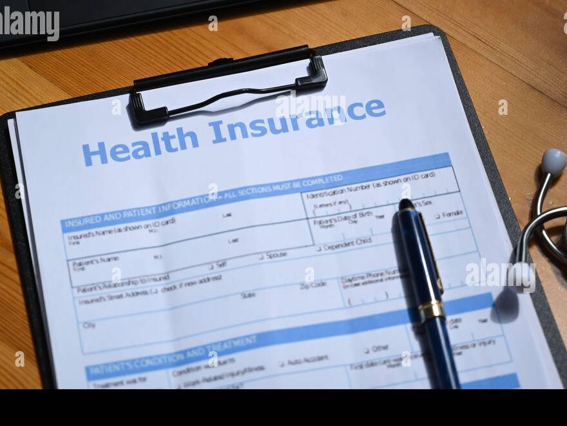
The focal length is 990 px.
What's the minimum gripper opening that fits around the black clipboard at pixel [243, 66]? Tell me briefly.
=> 235 millimeters wide.
Figure out the length of the metal clip on clipboard at pixel [227, 69]. Tell me briefly.
=> 96 millimeters, roughly.
